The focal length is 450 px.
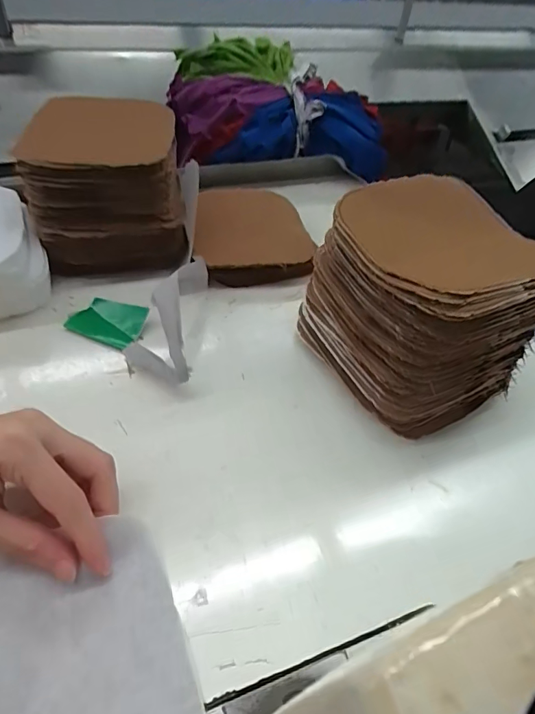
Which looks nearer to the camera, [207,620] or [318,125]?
[207,620]

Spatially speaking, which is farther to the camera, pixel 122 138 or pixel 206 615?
pixel 122 138

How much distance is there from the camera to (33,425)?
0.760 ft

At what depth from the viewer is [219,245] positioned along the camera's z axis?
0.479 m

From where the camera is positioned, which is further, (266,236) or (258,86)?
(258,86)

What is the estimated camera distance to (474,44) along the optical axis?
105.2 centimetres

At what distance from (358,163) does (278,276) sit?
320 millimetres

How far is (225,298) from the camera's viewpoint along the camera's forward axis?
1.390 ft

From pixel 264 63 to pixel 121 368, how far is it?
503 millimetres

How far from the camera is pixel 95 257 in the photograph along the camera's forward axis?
42.1cm

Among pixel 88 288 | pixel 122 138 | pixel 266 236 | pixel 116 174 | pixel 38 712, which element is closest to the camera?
pixel 38 712

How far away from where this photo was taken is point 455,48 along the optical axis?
1025 millimetres

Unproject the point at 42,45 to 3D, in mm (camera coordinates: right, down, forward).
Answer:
(-384, -530, 774)

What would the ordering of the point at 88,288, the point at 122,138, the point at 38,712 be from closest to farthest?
the point at 38,712, the point at 88,288, the point at 122,138

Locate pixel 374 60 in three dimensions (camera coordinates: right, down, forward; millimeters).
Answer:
(229, -632, 967)

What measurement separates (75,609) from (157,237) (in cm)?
30.4

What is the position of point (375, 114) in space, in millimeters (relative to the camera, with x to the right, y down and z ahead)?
(151, -337, 633)

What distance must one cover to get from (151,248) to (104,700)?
345 mm

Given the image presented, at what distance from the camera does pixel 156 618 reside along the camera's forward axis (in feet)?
0.770

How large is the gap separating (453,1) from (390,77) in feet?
2.878

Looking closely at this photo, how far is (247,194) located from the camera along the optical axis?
50.8cm

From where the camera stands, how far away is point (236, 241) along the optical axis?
48.2 cm

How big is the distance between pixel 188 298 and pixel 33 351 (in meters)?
0.131
